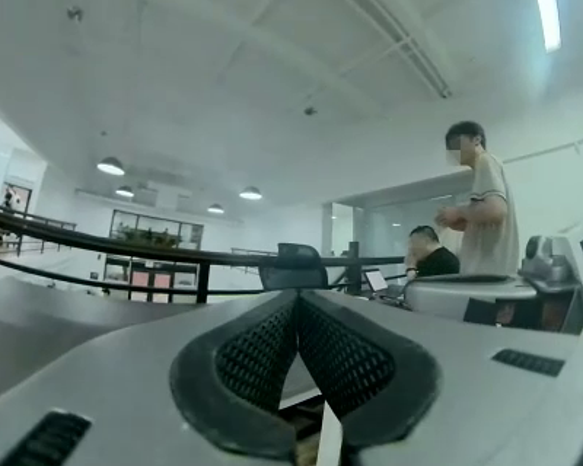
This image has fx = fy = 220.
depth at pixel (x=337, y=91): 279.3 centimeters.
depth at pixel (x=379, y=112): 327.7 centimeters.
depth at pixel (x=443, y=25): 141.4 centimeters.
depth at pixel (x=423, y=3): 122.5 centimeters.
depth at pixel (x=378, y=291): 171.1 centimeters.
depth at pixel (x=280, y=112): 362.0 centimeters.
